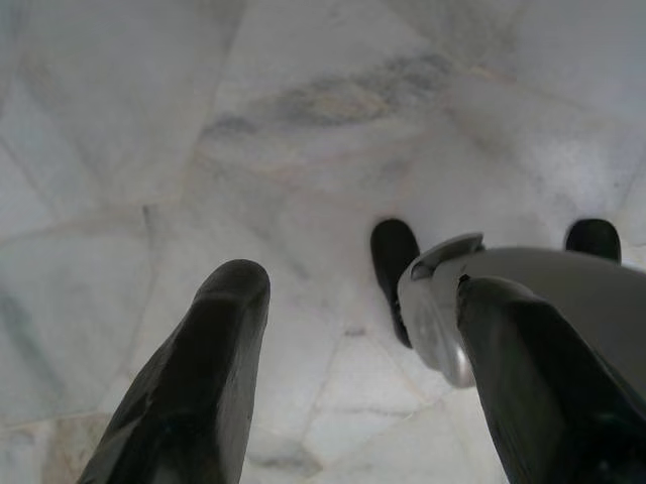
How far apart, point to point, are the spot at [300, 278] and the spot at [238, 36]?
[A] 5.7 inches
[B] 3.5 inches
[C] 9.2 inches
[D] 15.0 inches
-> D
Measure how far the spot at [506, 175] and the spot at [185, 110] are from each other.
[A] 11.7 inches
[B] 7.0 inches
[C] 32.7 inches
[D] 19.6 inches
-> D
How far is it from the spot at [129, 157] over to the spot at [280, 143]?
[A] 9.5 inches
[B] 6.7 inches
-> A
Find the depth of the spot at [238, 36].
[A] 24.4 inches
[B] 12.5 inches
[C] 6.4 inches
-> A
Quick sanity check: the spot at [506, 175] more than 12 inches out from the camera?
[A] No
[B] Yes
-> B
